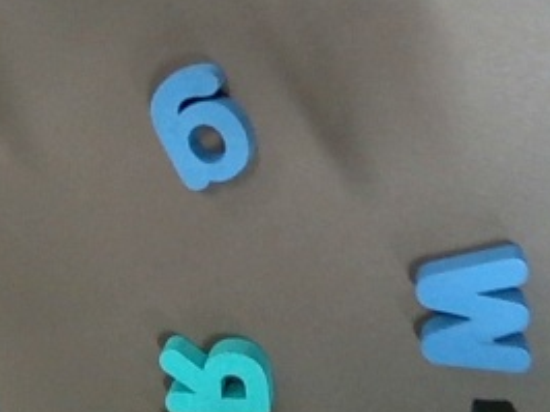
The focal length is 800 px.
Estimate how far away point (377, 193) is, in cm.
22.9
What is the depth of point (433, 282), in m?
0.229
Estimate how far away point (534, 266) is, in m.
0.231
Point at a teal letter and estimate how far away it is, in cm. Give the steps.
Location: (216, 379)
Edges: (170, 378), (271, 378)
Size in pixels = 271 - 170 = 101 px
True size ≈ 3.3 cm
Distance from the camera = focal length * true size / size in pixels = 800 * 3.3 / 101 = 26.1 cm
